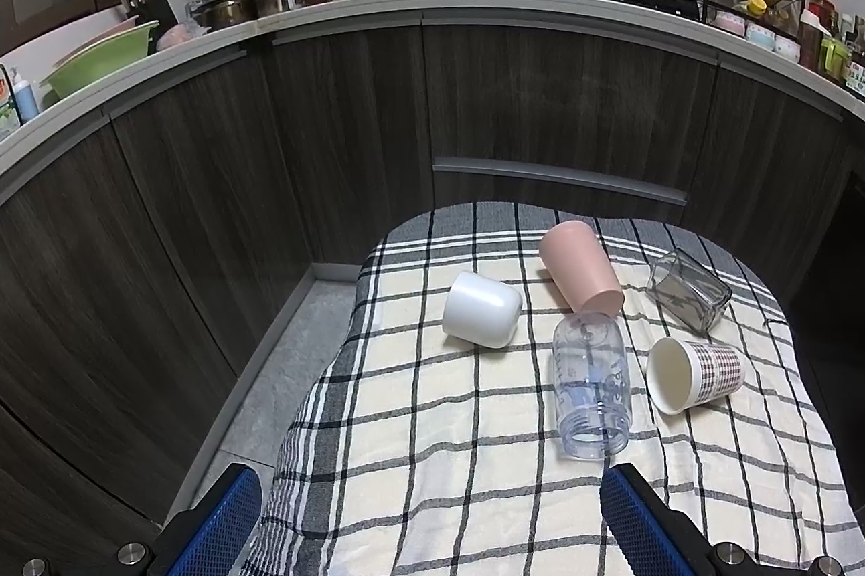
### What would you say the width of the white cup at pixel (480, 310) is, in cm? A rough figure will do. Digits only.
7

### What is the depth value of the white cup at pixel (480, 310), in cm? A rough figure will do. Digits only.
37

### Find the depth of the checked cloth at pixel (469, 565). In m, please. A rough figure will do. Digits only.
0.27

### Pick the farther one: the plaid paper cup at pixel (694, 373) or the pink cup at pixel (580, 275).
pink cup

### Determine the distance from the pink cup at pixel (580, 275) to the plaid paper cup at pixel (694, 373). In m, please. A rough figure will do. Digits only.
0.16

